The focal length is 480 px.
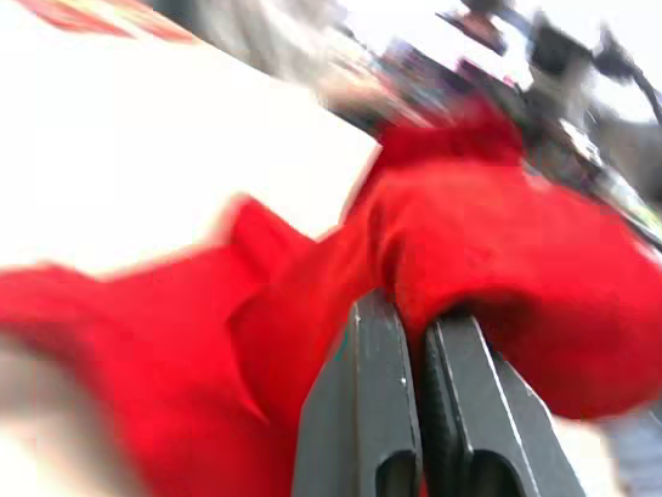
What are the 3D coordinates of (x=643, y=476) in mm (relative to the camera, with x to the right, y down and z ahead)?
(206, 151, 300)

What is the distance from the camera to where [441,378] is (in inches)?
2.63

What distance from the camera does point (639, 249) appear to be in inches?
4.09

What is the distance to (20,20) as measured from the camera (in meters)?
0.452

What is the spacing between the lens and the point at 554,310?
8.0 cm

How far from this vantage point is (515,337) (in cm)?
8.3

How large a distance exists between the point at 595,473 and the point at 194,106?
445mm

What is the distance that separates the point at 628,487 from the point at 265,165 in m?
0.360

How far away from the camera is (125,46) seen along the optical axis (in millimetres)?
518

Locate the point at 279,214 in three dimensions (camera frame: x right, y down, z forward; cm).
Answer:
(-3.8, -2.5, 36.3)

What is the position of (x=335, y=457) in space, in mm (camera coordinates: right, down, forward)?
(1, 26, 59)

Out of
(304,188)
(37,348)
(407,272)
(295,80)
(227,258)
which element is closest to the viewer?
(407,272)

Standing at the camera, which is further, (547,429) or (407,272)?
(407,272)

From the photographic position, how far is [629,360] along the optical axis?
90 mm

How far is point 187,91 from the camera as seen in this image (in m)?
0.491

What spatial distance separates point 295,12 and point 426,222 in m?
0.951

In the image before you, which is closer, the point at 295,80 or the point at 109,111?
the point at 109,111

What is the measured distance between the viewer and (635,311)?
0.088 meters

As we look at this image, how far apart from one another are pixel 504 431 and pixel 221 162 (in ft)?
1.199

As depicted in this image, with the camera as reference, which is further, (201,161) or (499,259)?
(201,161)

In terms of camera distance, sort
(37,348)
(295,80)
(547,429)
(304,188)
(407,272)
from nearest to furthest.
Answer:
(547,429) → (407,272) → (37,348) → (304,188) → (295,80)
